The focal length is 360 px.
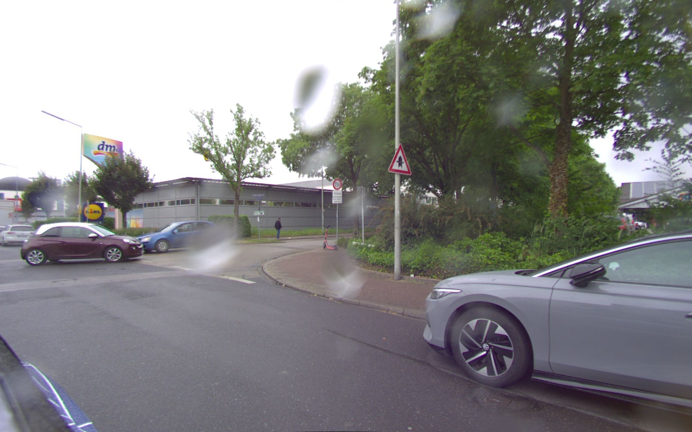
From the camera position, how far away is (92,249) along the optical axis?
12760 mm

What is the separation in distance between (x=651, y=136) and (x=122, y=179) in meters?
29.5

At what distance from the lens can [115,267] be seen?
12010 mm

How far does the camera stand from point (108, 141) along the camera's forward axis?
30116 millimetres

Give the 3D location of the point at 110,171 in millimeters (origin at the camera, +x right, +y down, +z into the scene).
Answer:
(-16865, -3089, 26387)

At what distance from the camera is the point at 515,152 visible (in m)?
13.5

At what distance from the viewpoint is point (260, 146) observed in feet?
86.4

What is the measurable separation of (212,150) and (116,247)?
458 inches

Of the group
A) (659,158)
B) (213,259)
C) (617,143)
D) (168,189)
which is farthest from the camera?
(168,189)

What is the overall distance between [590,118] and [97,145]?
109ft

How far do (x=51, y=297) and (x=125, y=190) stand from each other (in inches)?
882

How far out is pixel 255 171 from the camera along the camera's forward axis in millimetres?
25360

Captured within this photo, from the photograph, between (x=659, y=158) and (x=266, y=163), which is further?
(x=266, y=163)

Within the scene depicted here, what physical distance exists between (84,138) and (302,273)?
28.1m

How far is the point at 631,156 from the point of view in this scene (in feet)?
34.4

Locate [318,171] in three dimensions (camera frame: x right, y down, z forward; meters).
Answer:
(-1.29, -2.43, 20.58)

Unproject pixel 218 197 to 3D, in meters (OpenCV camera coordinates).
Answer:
(-11.17, -1.52, 32.90)

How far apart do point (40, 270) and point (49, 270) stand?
537mm

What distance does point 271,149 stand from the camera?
26.3 metres

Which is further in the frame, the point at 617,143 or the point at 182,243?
the point at 182,243

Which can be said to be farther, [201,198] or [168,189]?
[168,189]

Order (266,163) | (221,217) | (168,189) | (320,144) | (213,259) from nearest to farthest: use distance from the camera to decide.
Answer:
(213,259) < (320,144) < (266,163) < (221,217) < (168,189)

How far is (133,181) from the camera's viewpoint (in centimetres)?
2677
